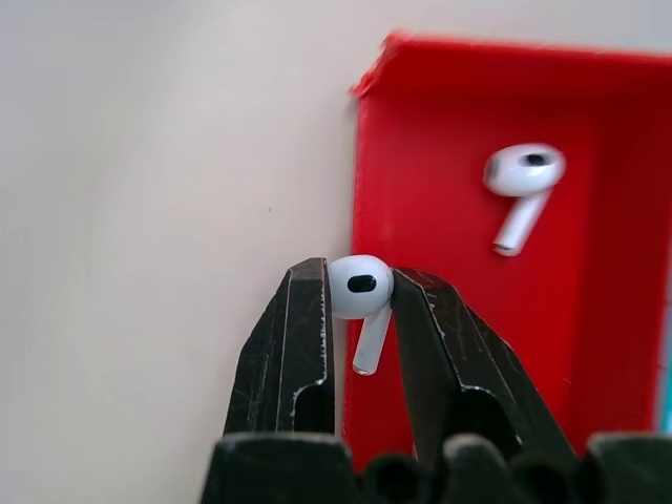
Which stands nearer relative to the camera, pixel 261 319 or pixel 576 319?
pixel 261 319

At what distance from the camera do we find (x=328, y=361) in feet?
0.200

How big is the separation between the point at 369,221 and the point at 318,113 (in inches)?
1.25

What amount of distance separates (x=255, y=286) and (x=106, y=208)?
4.4cm

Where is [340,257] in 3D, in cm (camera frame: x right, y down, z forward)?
(0.2, 0.2, 11.2)

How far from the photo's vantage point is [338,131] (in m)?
0.109

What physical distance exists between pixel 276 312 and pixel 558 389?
0.098 m

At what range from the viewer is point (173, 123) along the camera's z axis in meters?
0.108

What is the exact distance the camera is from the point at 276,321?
0.073 metres

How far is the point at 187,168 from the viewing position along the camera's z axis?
0.109m

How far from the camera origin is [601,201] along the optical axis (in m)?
0.118

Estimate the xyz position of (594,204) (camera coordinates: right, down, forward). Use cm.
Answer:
(7.6, -1.3, 12.0)

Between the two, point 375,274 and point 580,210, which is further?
point 580,210

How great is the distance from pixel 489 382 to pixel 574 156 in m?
0.087

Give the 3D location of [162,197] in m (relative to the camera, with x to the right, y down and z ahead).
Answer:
(-0.045, -0.014, 0.109)

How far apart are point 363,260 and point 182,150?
0.182 ft

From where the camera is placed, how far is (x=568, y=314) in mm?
125

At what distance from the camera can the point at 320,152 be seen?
0.359 ft

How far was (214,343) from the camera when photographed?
4.42 inches

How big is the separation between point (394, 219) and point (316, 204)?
0.023 meters
